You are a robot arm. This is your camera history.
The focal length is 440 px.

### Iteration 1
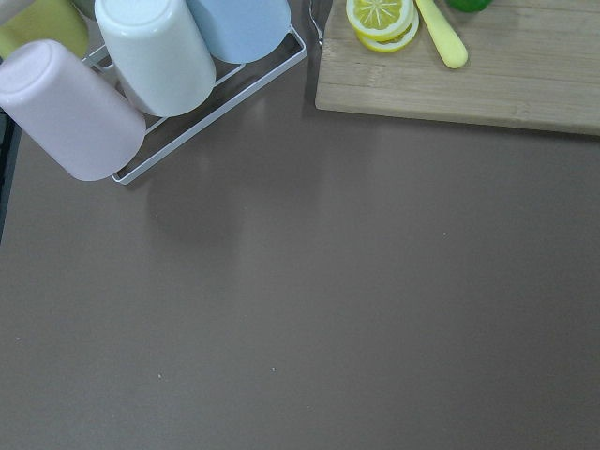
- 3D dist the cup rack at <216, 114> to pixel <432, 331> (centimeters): 28.9
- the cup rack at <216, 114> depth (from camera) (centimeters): 42.9
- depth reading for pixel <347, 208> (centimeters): 40.9

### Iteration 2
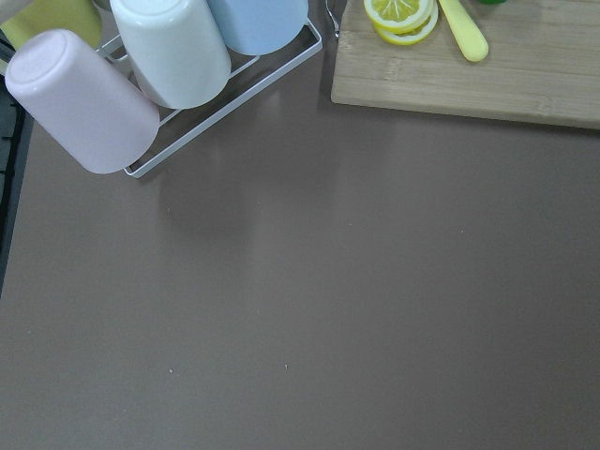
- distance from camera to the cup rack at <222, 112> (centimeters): 42.2

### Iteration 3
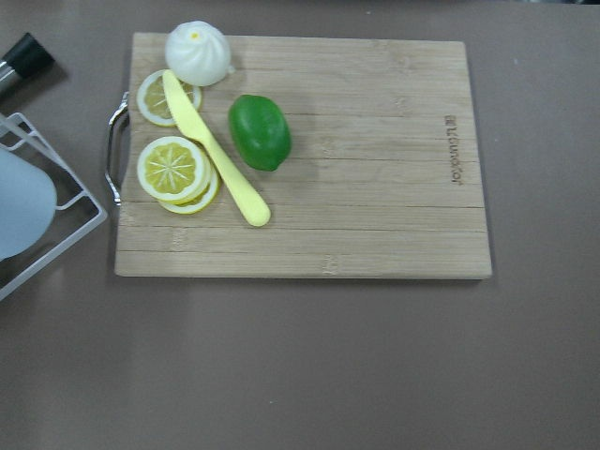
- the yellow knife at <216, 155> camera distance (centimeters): 39.5
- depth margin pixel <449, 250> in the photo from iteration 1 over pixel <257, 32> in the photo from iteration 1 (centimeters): 7.1
